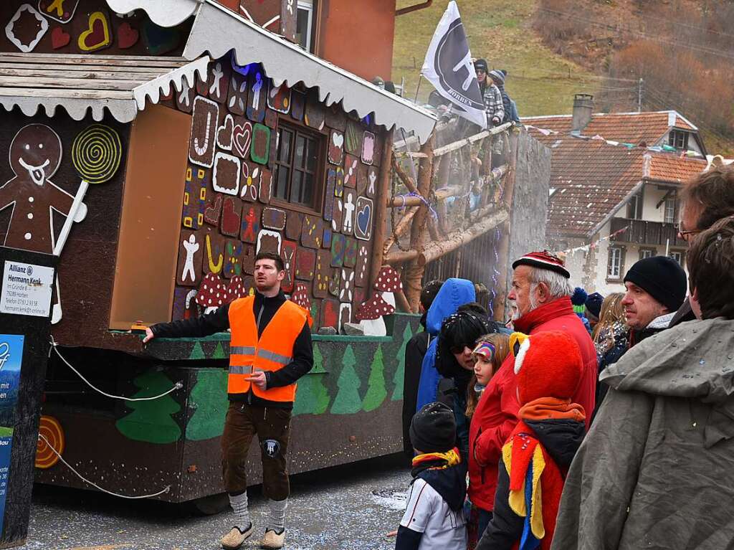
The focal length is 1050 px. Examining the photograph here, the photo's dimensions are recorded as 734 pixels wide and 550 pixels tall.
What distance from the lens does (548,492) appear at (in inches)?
146

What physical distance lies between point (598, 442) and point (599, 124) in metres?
41.7

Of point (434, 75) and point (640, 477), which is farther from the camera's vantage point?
point (434, 75)

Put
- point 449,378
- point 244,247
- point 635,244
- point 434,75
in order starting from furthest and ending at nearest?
point 635,244
point 434,75
point 244,247
point 449,378

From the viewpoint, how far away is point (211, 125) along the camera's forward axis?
7656 millimetres

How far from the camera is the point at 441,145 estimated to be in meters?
13.3

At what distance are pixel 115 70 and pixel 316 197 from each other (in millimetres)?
2439

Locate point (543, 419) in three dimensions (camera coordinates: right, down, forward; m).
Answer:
(0.63, 0.51, 3.72)

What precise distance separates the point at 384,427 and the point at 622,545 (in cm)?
733

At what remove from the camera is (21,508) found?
5707 millimetres

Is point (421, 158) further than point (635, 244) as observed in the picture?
No

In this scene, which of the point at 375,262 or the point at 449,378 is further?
the point at 375,262

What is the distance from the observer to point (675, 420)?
2.29 m

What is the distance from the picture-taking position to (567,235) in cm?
3728

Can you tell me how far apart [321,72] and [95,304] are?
277cm

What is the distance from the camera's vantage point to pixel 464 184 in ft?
43.4

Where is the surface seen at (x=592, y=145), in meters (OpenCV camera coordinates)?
(8.57, -4.90, 39.94)

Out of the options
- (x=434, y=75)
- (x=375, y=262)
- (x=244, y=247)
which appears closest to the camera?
(x=244, y=247)

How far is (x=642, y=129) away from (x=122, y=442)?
37824 mm

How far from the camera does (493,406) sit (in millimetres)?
4113

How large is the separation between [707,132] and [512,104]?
58592 millimetres

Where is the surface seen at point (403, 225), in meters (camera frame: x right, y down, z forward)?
(0.39, -0.53, 11.25)

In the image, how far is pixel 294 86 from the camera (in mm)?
8523
